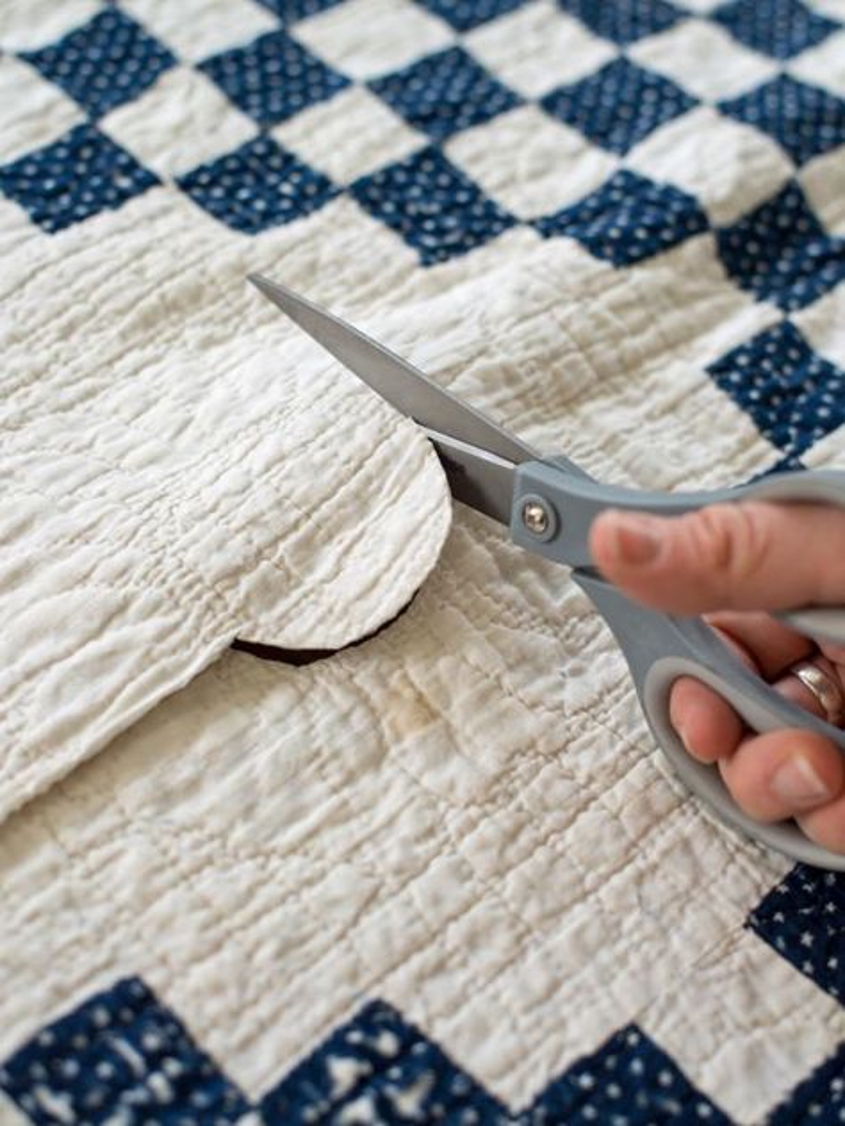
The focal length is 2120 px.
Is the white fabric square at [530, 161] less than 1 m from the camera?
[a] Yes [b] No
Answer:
a
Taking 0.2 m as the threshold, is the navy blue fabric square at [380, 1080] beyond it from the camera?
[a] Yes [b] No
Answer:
a
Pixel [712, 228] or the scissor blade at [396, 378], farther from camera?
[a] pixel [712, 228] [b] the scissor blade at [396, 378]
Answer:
a
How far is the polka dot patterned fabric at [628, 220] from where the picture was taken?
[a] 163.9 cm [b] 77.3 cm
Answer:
b
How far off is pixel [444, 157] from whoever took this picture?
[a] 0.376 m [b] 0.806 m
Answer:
b
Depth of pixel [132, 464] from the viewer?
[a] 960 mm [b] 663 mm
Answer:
b
